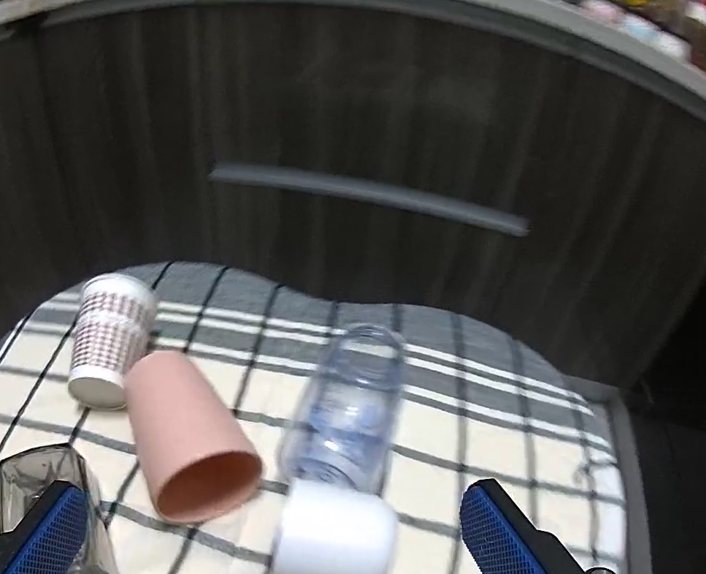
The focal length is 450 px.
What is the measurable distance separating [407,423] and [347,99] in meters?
0.555

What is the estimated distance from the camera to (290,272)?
947mm

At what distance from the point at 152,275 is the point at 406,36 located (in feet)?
1.705

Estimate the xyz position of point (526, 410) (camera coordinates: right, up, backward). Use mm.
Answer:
(162, -105, -380)

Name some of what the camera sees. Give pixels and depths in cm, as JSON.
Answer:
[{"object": "white cup", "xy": [333, 541], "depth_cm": 21.1}, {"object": "pink cup", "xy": [190, 439], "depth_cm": 24.0}]

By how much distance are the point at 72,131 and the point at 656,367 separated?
1.366 meters

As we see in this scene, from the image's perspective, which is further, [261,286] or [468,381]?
[261,286]

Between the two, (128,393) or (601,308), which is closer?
(128,393)

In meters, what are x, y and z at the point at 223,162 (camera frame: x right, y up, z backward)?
(-0.236, 0.241, -0.811)

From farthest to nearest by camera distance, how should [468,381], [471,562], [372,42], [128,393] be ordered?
[372,42] > [468,381] > [128,393] > [471,562]

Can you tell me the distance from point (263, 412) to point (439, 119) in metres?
0.572

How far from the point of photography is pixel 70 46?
66.3 centimetres

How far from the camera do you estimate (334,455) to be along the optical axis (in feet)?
0.853

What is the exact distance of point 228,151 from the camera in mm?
796

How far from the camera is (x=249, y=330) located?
41.3 centimetres

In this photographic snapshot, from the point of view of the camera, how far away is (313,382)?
310 millimetres

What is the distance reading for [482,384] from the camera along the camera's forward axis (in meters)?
0.397

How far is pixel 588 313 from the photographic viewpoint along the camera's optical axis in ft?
2.878
